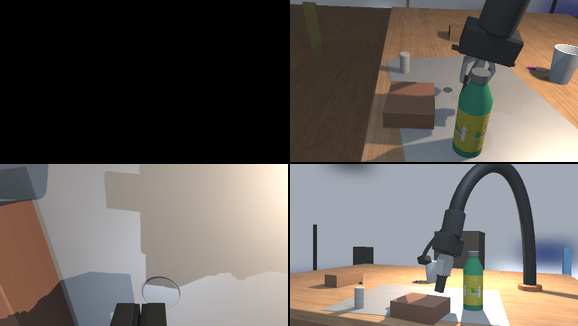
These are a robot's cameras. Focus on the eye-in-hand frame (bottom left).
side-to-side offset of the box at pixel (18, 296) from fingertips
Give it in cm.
6.5 cm left.

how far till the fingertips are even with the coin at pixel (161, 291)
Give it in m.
0.030 m.

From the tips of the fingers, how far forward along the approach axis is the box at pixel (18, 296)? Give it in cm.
1.4 cm.

